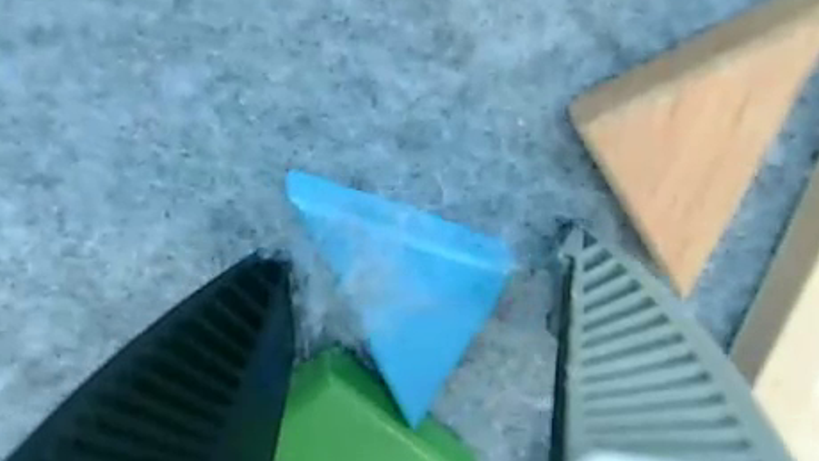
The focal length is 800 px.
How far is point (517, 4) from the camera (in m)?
0.102
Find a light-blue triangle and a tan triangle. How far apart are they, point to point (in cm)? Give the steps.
Light-blue triangle: pixel (424, 276), depth ≈ 11.7 cm
Tan triangle: pixel (679, 132), depth ≈ 10.0 cm
Offset across the image ≈ 3.7 cm
Depth offset = 11.7 - 10.0 = 1.7 cm
Distance = sqrt(offset across the image^2 + depth offset^2) = sqrt(3.7^2 + 1.7^2) = 4.1 cm
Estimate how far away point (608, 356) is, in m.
0.094
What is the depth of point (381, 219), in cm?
11.4
